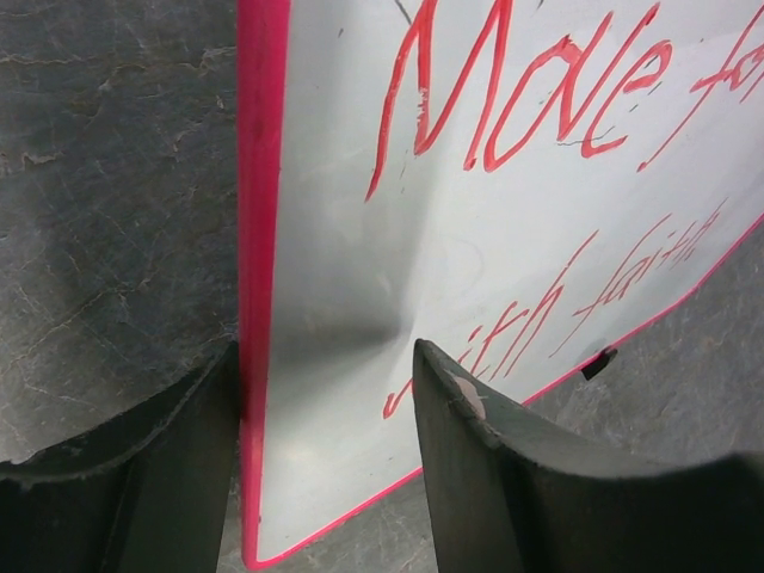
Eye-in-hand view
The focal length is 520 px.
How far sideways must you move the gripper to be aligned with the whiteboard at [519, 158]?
4.7 centimetres right
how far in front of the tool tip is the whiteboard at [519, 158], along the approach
2.1 centimetres
